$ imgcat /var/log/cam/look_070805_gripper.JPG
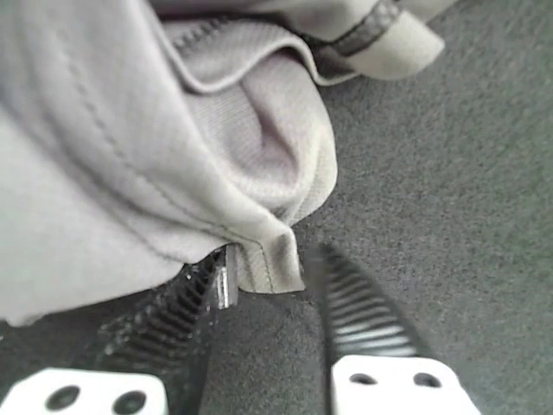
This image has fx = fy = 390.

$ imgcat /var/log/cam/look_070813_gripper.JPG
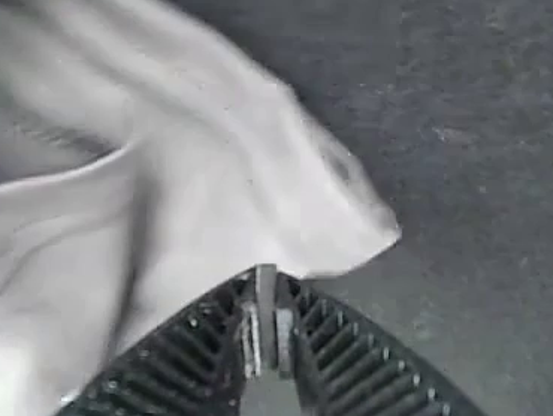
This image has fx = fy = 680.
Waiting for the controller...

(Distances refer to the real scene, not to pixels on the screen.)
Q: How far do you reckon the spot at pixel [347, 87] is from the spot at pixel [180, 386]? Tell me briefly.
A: Roughly 3.4 inches in a straight line.
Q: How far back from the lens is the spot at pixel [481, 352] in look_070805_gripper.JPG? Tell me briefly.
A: 5.2 inches or so.
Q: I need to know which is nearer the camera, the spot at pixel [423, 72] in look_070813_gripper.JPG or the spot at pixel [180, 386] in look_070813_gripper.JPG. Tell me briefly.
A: Closer: the spot at pixel [180, 386] in look_070813_gripper.JPG
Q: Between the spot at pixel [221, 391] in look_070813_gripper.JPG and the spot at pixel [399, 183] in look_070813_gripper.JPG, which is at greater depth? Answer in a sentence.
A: The spot at pixel [399, 183] in look_070813_gripper.JPG is the farther one.
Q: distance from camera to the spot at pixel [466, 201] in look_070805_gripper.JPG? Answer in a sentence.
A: Its depth is about 4.8 inches.
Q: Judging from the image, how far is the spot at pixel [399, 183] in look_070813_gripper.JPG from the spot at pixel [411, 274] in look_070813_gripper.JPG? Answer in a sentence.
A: It's about 1.2 inches.
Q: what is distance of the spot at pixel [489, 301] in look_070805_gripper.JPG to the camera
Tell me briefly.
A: Around 5.0 inches.
